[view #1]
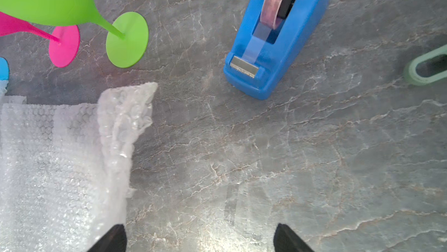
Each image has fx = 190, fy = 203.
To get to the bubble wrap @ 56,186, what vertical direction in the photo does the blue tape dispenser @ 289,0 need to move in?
Down.
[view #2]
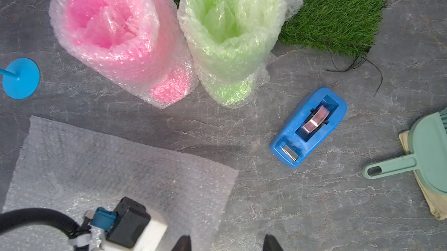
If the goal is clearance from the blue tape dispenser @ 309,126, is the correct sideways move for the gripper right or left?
Left.
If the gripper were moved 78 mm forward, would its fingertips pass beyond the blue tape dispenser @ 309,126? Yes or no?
No.
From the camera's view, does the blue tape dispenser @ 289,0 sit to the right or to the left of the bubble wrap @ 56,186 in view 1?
Right.
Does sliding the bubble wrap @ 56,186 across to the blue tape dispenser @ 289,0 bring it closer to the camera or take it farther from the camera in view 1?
Closer.
